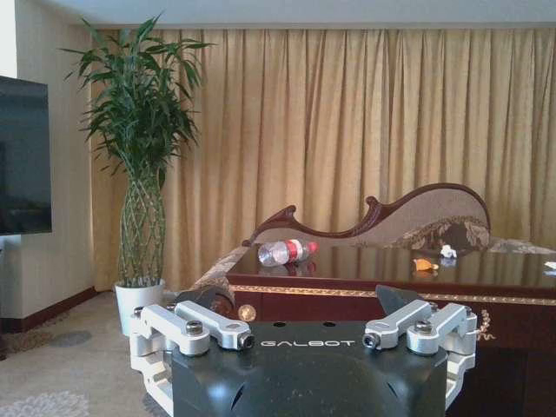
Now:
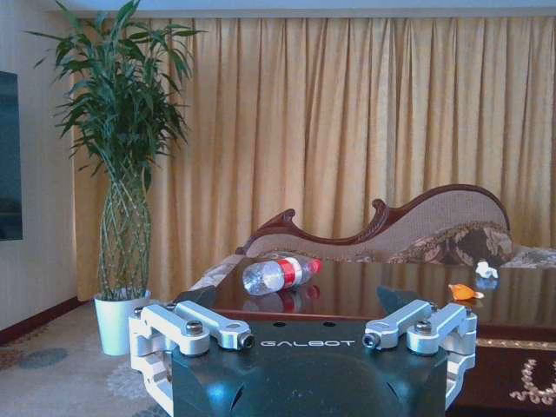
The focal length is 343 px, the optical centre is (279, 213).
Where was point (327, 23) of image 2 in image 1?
[326, 34]
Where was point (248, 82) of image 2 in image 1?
[252, 89]
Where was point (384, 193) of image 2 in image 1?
[377, 191]
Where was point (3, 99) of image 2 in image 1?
[32, 106]
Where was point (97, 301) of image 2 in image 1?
[118, 288]
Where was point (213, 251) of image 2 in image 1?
[220, 244]
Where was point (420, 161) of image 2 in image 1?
[411, 161]
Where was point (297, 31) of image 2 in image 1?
[298, 42]
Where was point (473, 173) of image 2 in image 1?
[459, 173]
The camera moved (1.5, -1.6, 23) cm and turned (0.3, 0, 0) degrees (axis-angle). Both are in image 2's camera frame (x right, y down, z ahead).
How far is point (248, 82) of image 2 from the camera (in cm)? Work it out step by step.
Same point in image 1: (252, 89)
Lens distortion: small
Without the rotation = (252, 89) rotated by (-0.3, 0, 0) degrees = (252, 91)
Parallax in y = 91 - 82 = 9 px, too small to triangulate
Depth by eye ~ 267.2 cm
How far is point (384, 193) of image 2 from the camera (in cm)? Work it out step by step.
Same point in image 1: (377, 191)
Lens distortion: small
Without the rotation = (377, 191) rotated by (-0.3, 0, 0) degrees = (377, 193)
Parallax in x = 377 - 384 = -7 px, too small to triangulate
Depth by eye ~ 259.9 cm
